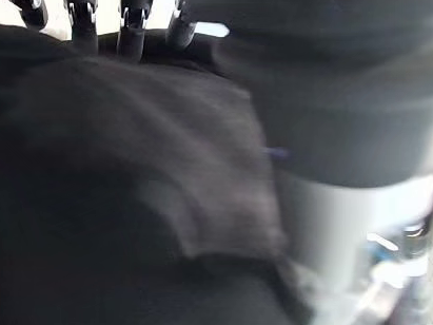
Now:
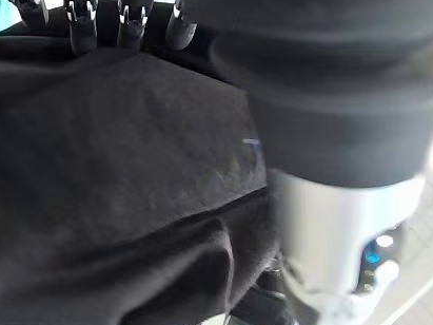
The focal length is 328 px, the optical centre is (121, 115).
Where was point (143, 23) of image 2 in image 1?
on the gripper
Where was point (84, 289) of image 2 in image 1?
out of view
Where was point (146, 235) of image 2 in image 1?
out of view
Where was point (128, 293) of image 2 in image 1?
out of view
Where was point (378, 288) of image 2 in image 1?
on the gripper
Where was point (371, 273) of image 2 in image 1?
on the gripper
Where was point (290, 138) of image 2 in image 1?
on the gripper
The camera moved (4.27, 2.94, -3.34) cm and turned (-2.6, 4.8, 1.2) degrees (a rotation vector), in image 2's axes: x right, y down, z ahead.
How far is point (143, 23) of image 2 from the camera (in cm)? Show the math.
Same point in image 1: it moves with the camera, so can't triangulate
Depth ≈ 14.3 cm
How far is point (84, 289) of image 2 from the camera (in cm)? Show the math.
Same point in image 1: out of view, so can't triangulate
Depth ≈ 14.0 cm
